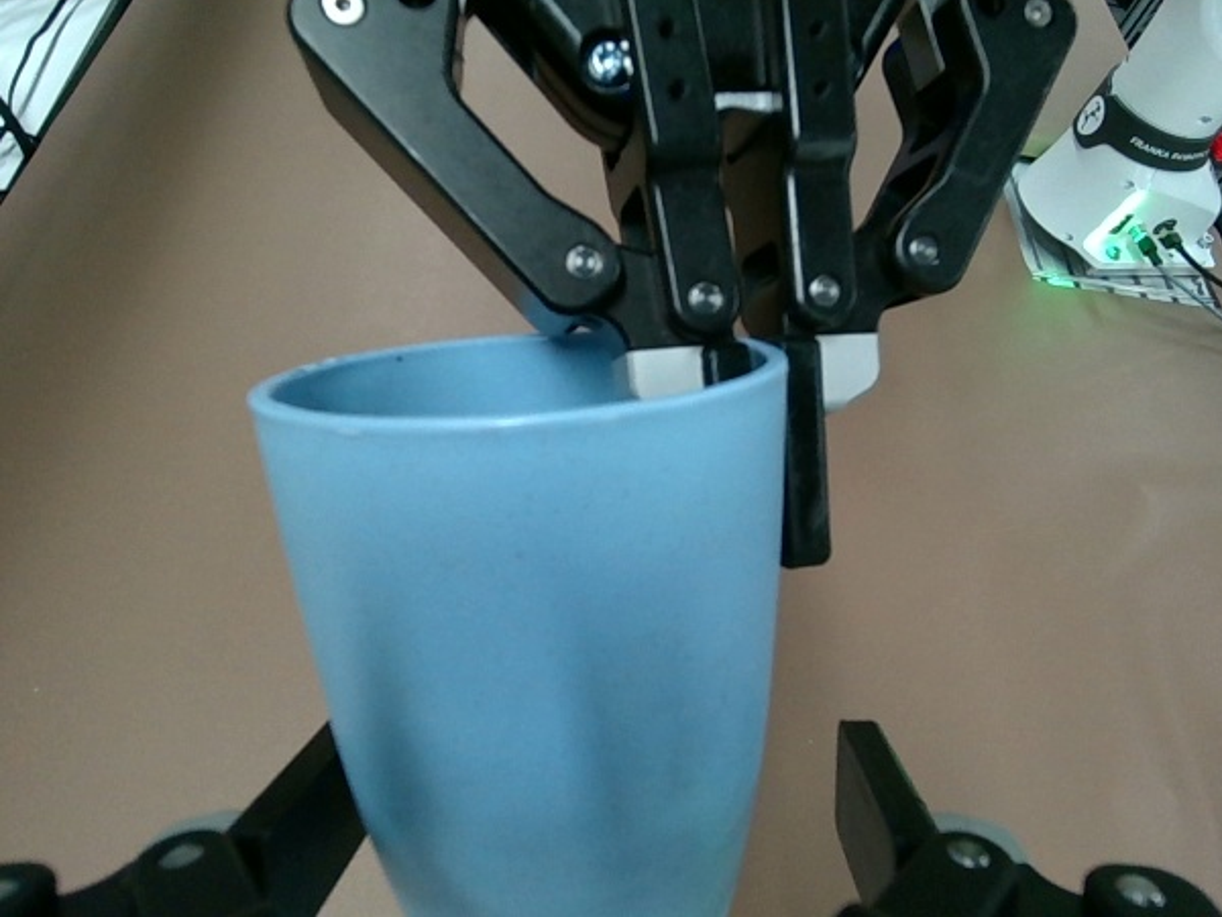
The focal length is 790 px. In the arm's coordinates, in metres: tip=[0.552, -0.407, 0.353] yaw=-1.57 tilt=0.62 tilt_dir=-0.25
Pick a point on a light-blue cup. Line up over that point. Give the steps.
Light-blue cup: pixel (532, 551)
Where the gripper would land: (608, 735)
Gap right in the image ≈ -0.018 m
Gap up in the image ≈ 0.007 m
Image right, in the arm's axes = (cos(yaw), sin(yaw)) = (cos(-1.57), sin(-1.57)) = (0.001, -1.000)
Image up, in the arm's axes = (-sin(yaw), cos(yaw)) = (1.000, 0.001)
Move = gap right × image right + gap up × image up = -0.018 × (0.001, -1.000) + 0.007 × (1.000, 0.001) = (0.007, 0.018) m
New position = tip + move = (0.552, -0.407) + (0.007, 0.018) = (0.559, -0.389) m
Length of the move = √(0.007² + 0.018²) = 0.019 m
Lined up to begin with (within 0.02 m)? 0.019 < 0.02, so yes
